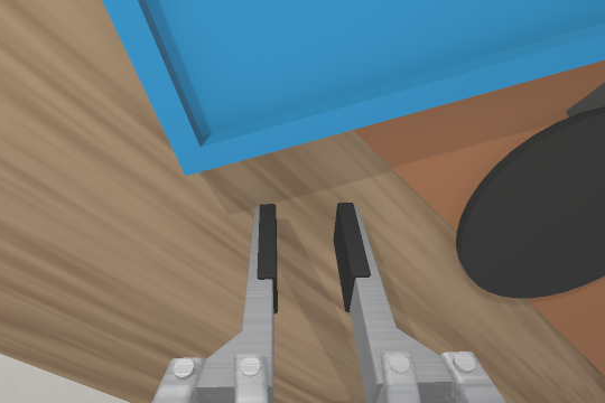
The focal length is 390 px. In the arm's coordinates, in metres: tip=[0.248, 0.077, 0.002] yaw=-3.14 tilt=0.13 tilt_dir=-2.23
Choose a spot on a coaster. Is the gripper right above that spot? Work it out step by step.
Coaster: at (557, 207)
Where the gripper would land: (303, 214)
Offset right in the picture ≈ 0.096 m
Offset up in the picture ≈ -0.001 m
Picture right, in the arm's axes = (cos(yaw), sin(yaw)) = (cos(-3.14), sin(-3.14)) = (-1.000, -0.002)
Picture up, in the arm's axes = (-sin(yaw), cos(yaw)) = (0.002, -1.000)
Move = offset right × picture right + offset up × picture up = 0.096 × (-1.000, -0.002) + (-0.001) × (0.002, -1.000) = (-0.096, 0.001) m
New position = tip + move = (0.248, 0.077) + (-0.096, 0.001) = (0.152, 0.078) m
Distance to move = √((-0.096)² + 0.001²) = 0.096 m
Lined up (within 0.02 m)? 0.096 ≥ 0.02, so no
